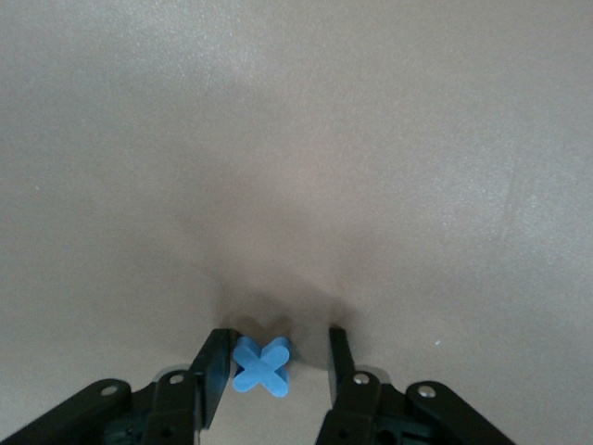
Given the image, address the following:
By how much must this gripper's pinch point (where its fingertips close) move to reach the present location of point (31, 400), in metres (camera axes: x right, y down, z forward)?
(-0.116, 0.019, 0.004)

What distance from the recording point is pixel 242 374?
15.0cm

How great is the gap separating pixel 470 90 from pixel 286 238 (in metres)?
0.09

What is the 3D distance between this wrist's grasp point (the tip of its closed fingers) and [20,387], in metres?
0.12

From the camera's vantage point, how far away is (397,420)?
0.342 ft

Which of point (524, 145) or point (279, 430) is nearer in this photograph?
point (524, 145)

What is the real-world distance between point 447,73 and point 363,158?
43 millimetres

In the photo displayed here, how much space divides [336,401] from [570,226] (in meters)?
0.12

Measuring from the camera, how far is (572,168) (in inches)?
5.35

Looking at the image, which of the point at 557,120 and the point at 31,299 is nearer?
the point at 557,120

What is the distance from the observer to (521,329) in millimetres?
149

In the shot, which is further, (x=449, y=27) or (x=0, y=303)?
(x=0, y=303)

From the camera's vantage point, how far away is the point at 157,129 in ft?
0.46

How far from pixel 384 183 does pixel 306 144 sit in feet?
0.11

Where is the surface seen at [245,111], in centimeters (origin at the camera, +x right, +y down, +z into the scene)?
(-2.1, -4.4, 13.8)

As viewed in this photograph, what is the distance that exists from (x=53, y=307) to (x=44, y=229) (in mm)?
35

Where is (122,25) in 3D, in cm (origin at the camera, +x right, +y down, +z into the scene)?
(-6.7, -7.6, 13.5)

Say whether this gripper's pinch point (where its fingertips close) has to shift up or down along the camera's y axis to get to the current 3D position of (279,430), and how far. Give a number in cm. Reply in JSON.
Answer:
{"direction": "down", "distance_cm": 3.2}

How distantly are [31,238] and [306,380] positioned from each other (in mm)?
134

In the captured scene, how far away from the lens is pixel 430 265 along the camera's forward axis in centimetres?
14.6

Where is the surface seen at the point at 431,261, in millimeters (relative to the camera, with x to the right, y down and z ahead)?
(54, 14, 146)

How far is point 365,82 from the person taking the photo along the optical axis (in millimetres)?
134

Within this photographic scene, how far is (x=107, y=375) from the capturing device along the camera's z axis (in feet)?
0.54

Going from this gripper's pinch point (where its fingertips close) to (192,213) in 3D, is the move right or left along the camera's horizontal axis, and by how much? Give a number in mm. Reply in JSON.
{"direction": "left", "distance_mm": 34}

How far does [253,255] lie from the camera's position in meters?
0.15
